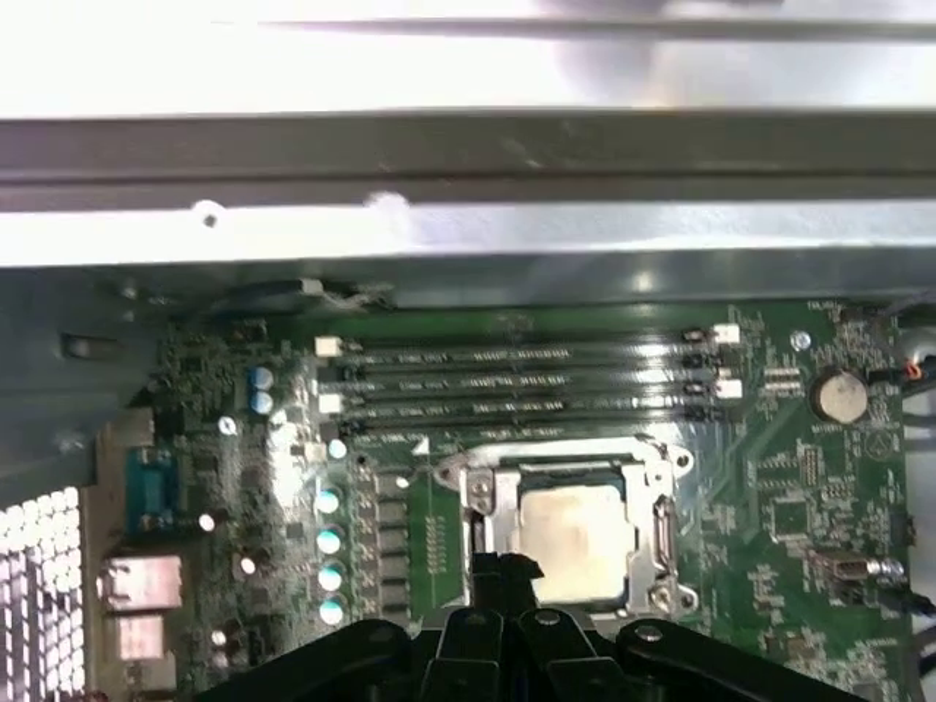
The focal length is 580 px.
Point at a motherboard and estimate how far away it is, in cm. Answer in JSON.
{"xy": [691, 461], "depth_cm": 23.1}
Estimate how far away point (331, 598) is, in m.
0.217
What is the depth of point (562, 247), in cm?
7.9
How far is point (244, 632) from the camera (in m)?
0.212
